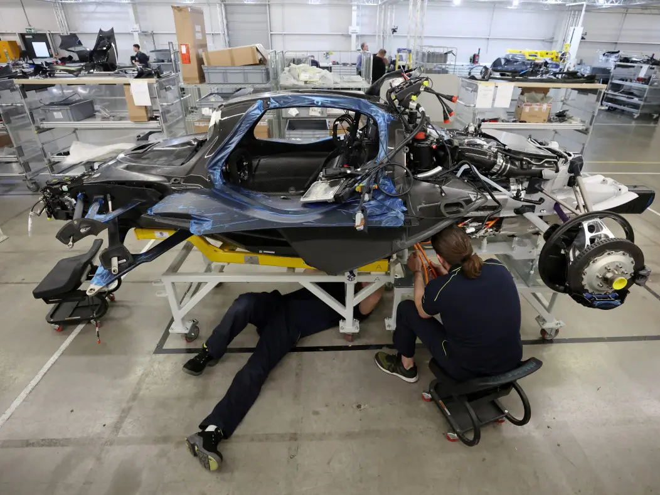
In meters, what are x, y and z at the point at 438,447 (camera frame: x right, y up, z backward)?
(0.68, -1.24, -2.35)

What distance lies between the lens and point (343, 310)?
301 centimetres

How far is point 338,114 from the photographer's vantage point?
19.8 feet

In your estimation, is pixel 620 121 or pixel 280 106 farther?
pixel 620 121

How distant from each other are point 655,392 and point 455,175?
215 centimetres

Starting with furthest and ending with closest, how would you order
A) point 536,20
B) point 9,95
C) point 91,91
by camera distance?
1. point 536,20
2. point 91,91
3. point 9,95

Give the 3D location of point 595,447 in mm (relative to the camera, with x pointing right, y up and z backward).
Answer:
(1669, -1259, -2340)

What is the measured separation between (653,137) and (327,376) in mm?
10592

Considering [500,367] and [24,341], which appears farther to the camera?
[24,341]

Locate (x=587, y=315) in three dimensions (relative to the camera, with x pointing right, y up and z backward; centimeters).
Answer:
(237, -63, -342)

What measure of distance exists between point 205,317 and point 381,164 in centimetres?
212

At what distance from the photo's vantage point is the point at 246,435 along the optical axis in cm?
246

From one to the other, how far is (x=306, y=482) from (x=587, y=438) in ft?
5.92

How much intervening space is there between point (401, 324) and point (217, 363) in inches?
57.1

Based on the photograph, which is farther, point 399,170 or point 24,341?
point 24,341

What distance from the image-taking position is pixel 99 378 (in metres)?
2.92

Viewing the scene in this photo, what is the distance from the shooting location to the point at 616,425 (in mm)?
2472

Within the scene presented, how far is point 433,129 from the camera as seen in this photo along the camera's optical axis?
317cm

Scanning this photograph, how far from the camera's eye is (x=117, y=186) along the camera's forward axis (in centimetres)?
278

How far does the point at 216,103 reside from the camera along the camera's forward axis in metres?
5.78

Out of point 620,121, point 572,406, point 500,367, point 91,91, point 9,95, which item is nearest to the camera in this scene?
point 500,367

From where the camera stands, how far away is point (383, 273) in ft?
9.79

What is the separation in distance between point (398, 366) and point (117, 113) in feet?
20.7
